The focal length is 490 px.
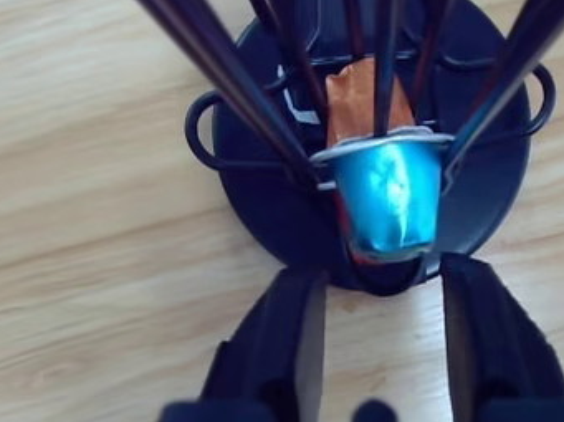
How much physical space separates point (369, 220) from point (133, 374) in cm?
12.0

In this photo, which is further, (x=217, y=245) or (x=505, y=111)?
(x=217, y=245)

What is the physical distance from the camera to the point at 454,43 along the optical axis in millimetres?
170

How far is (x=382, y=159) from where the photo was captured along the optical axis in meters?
0.117

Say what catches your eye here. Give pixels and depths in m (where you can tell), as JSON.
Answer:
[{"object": "orange capsule", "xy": [364, 98]}, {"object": "blue capsule", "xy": [386, 197], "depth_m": 0.115}]

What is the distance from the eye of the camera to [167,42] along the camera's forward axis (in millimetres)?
197

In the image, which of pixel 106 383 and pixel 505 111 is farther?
pixel 106 383

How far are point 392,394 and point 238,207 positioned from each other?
3.45 inches

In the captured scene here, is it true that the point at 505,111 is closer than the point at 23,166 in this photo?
Yes

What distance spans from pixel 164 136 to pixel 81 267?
5.7cm

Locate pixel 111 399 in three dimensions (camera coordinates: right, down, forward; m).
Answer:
(-0.063, 0.070, 0.189)

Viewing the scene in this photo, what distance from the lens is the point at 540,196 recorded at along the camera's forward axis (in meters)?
0.167

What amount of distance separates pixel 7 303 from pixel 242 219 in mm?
94

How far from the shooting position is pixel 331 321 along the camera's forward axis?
6.95 inches

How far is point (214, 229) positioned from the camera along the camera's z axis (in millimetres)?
188

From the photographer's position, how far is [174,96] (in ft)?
0.639

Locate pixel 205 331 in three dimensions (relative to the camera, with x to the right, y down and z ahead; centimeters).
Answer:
(-2.8, 4.5, 18.5)

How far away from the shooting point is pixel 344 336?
0.175 meters
